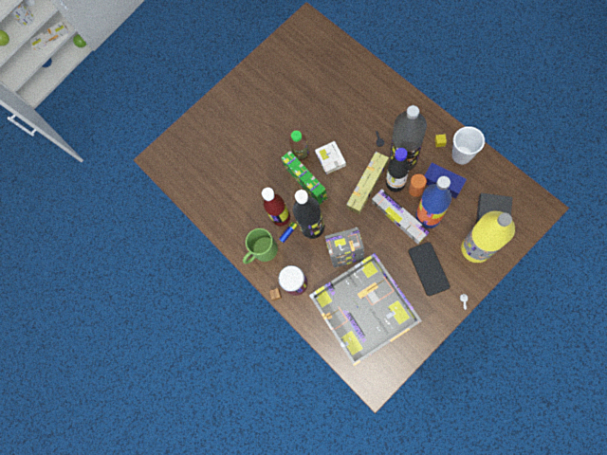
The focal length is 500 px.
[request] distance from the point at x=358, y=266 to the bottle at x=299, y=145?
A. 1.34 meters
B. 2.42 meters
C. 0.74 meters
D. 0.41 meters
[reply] D.
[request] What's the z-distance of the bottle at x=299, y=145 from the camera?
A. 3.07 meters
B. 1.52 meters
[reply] B.
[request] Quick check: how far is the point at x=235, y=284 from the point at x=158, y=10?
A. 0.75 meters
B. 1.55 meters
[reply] B.
